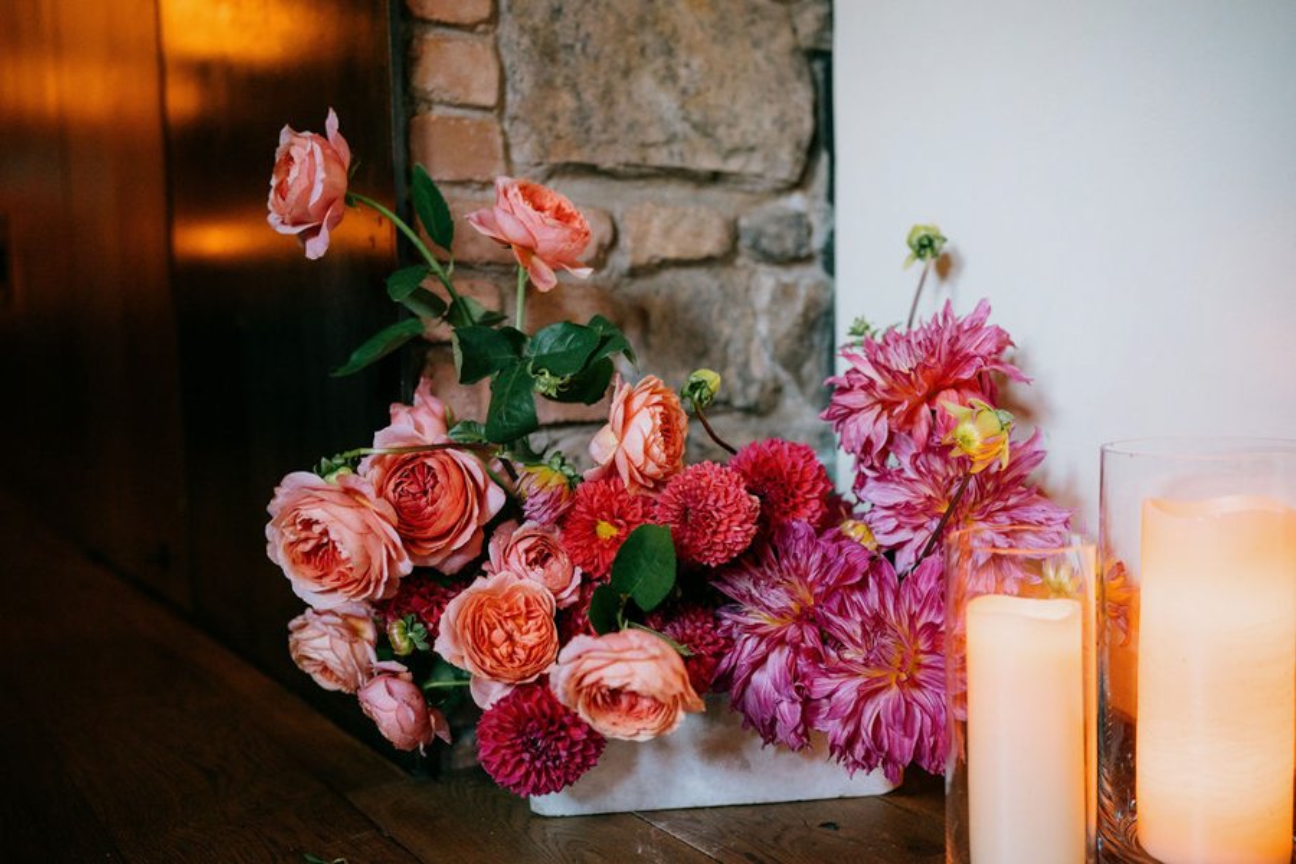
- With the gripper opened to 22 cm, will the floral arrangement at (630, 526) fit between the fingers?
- No.
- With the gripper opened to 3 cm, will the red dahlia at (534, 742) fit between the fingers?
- No.
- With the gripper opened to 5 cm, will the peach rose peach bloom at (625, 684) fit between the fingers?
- No.
